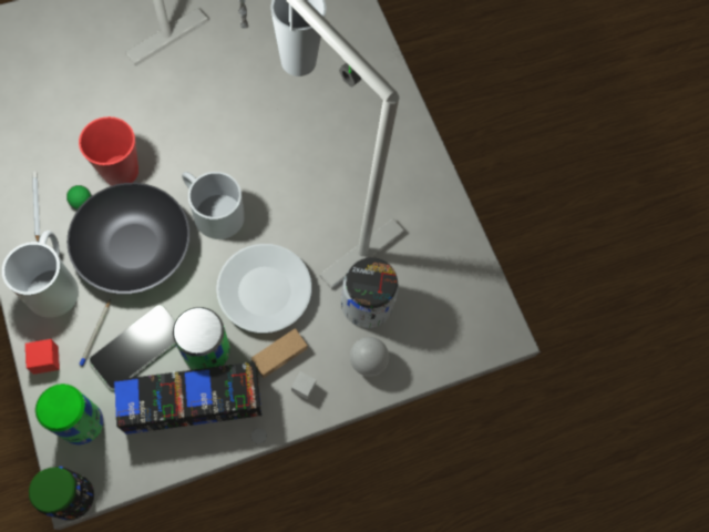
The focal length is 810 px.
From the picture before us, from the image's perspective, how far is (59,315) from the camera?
1266 mm

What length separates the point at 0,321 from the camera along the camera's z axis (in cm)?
222.3

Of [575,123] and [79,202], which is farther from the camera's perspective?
[575,123]

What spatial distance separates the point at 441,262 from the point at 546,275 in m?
1.11

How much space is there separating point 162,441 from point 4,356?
1182mm

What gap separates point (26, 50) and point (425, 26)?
1536 mm

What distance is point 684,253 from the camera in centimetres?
242.7

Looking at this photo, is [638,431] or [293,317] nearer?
[293,317]

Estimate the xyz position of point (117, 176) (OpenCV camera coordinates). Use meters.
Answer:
(-0.384, -0.145, 1.310)

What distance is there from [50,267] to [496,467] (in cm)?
134.6

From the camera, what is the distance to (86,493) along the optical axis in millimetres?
1129

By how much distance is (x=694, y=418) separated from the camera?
2244 mm

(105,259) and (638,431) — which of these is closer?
(105,259)

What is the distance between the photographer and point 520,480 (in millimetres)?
2153

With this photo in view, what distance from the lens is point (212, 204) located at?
135.0 cm

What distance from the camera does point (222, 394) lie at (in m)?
1.17

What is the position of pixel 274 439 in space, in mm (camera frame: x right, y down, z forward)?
(-121, 262, 1220)
